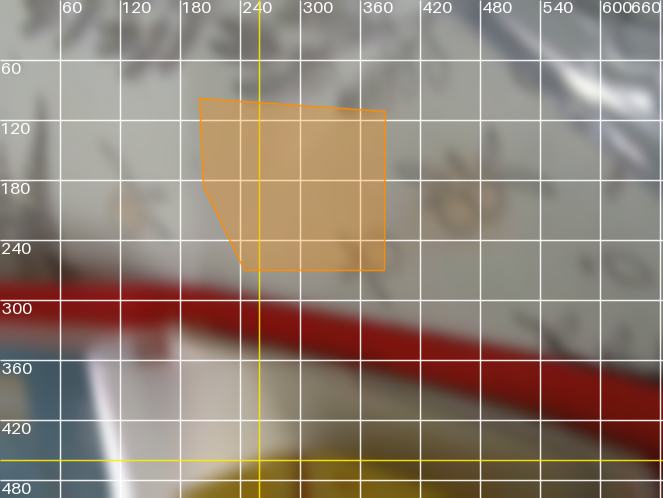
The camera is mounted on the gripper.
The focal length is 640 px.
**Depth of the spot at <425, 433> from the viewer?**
That's 8.5 centimeters.

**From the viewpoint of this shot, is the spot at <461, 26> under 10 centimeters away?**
yes

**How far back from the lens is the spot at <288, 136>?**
The spot at <288, 136> sits about 9.3 centimeters away.

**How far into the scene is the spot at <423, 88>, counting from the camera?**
The spot at <423, 88> sits about 8.1 centimeters away.

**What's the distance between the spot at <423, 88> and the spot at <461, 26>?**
0.9 centimeters or so.

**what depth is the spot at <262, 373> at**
9.5 centimeters from the camera.

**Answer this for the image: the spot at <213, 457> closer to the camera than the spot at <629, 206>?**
no

